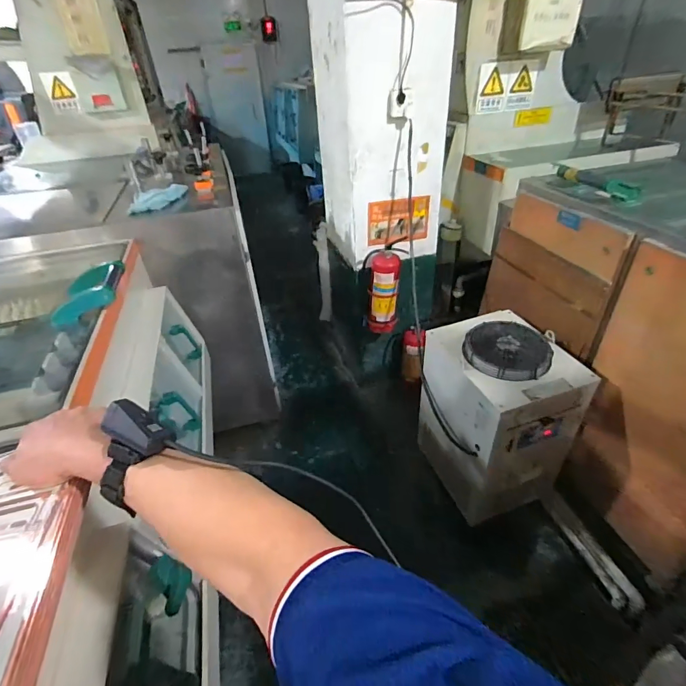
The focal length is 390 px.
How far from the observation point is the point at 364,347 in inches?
91.90

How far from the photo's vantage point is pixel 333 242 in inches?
92.45

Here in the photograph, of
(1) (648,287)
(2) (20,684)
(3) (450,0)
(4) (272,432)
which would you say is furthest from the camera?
(4) (272,432)

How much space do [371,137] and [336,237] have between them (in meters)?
0.750

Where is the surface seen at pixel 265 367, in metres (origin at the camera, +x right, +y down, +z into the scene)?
(-0.380, 0.120, 1.926)

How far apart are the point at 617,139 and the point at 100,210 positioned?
2441 mm

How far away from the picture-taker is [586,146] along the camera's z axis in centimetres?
218.2

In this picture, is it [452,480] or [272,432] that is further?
[272,432]

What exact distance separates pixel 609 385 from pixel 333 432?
1.424 meters

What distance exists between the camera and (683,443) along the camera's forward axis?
4.166 ft

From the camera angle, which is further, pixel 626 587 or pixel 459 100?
pixel 459 100

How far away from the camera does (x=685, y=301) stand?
3.752 ft

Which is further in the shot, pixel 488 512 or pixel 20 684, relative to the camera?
pixel 488 512

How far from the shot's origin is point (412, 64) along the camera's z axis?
1.470 m

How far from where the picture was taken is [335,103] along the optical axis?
161.9 centimetres

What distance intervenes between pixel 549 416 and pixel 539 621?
81.2 centimetres

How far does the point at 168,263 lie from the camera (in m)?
1.504

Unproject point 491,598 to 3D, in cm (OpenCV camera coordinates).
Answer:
(61.5, 105.4, 162.7)

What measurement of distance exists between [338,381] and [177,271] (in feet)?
3.856

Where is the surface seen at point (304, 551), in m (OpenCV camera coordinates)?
(-0.030, 0.162, 0.307)

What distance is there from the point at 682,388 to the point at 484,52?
158.7 cm

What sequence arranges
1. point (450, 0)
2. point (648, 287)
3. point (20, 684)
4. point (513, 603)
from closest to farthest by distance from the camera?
point (20, 684) < point (648, 287) < point (450, 0) < point (513, 603)

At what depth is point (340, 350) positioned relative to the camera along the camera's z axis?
280.2 centimetres
